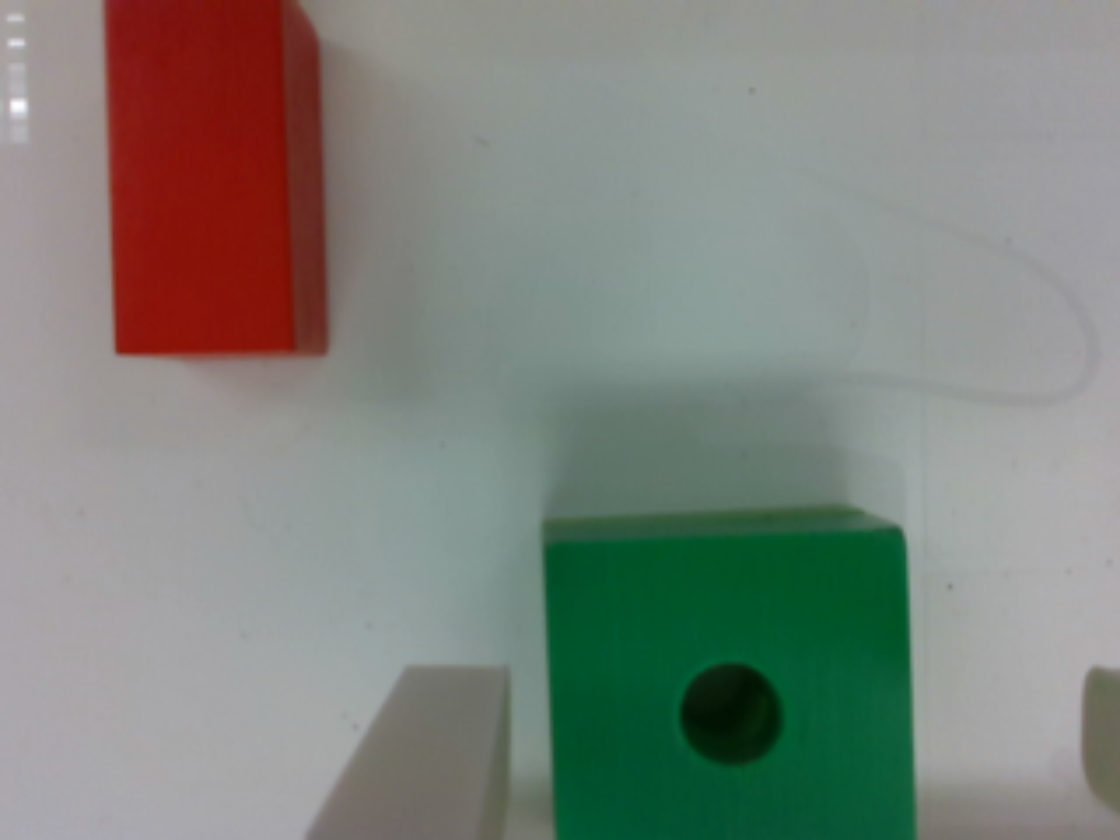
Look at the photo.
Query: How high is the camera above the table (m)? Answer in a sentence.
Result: It's 0.20 meters up.
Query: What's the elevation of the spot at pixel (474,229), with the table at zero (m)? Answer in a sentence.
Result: It's 0.00 meters up.
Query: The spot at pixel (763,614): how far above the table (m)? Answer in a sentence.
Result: It's 0.03 meters up.
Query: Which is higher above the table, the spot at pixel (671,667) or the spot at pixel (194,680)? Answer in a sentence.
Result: It's the spot at pixel (671,667).
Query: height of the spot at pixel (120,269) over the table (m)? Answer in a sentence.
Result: Its height is 0.03 meters.
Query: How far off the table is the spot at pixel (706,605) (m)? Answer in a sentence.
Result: Its height is 0.03 meters.
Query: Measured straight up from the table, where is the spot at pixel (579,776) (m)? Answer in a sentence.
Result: It's 0.03 meters up.
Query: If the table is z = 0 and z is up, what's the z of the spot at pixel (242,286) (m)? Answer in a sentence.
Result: It's 0.03 meters up.
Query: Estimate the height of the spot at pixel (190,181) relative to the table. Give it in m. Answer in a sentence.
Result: Its height is 0.03 meters.
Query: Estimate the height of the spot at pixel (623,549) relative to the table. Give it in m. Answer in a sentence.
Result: It's 0.03 meters up.
